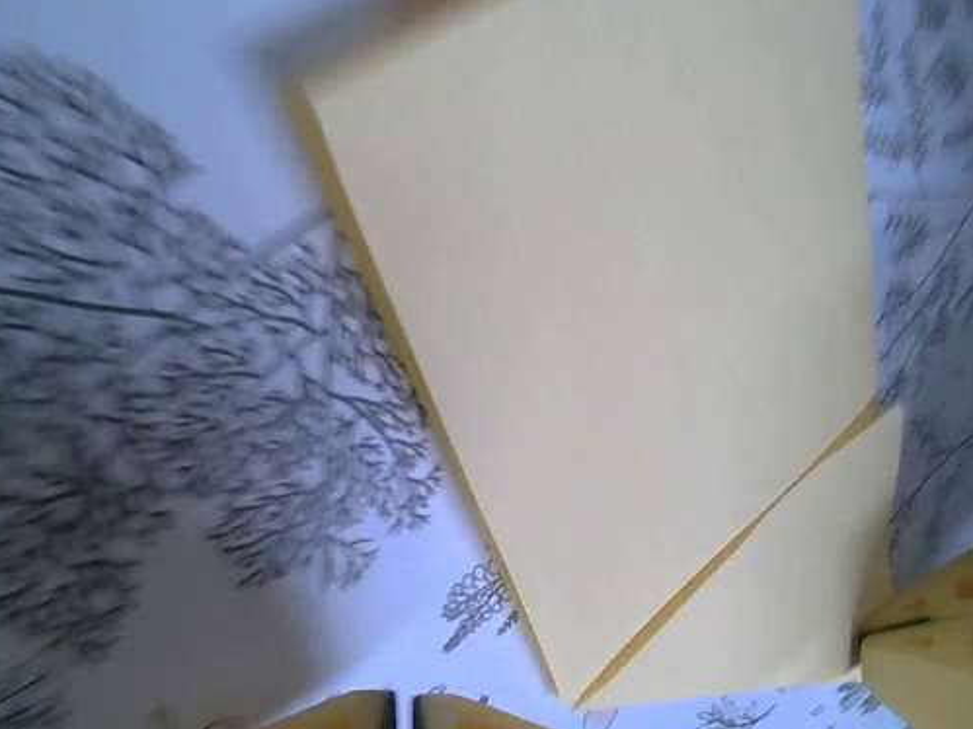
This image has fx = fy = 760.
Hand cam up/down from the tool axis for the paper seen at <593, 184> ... up
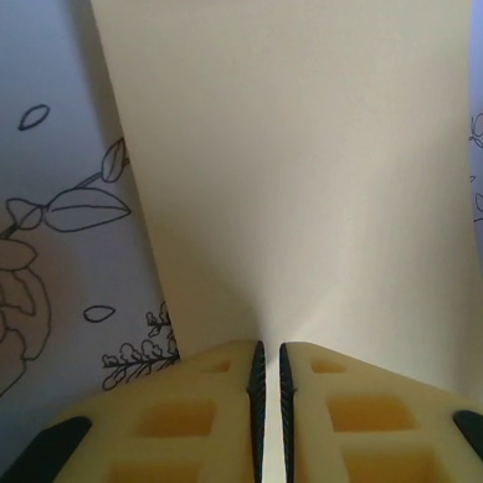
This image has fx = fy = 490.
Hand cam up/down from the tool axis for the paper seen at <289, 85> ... up
